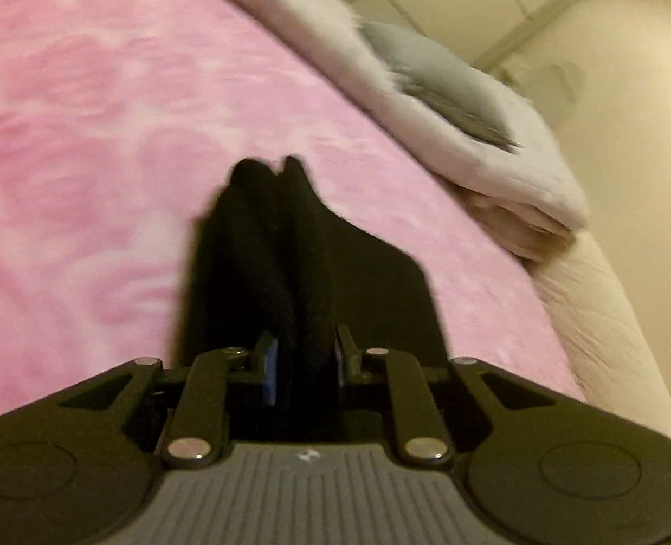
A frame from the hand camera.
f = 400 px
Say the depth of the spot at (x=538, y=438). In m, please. 0.064 meters
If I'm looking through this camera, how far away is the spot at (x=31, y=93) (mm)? 177 millimeters
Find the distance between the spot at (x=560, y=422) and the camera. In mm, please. 67 millimeters
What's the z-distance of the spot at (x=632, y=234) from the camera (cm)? 119.8 centimeters
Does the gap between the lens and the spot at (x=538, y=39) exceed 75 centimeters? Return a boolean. true
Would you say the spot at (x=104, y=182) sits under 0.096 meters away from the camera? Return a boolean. false
